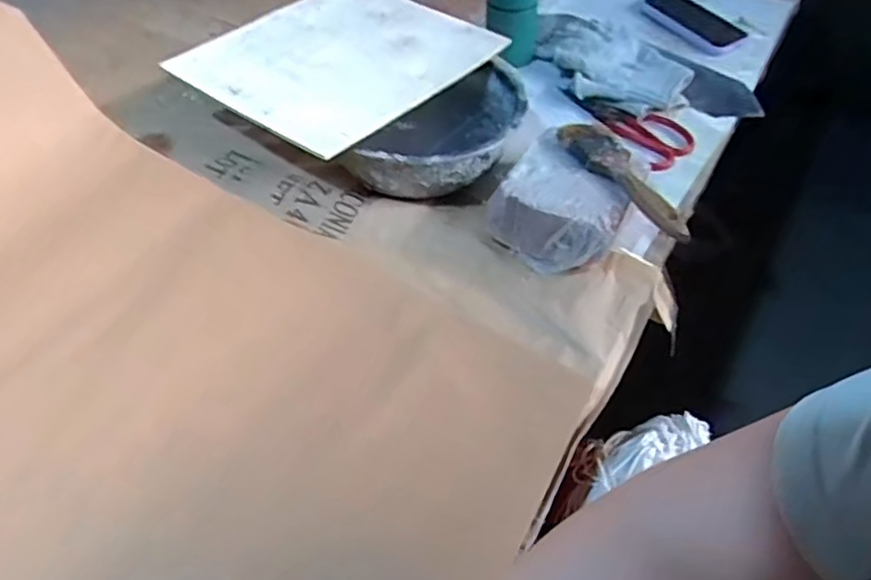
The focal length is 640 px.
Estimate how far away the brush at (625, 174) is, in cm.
57.2
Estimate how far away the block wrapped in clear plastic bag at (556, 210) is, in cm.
59.9
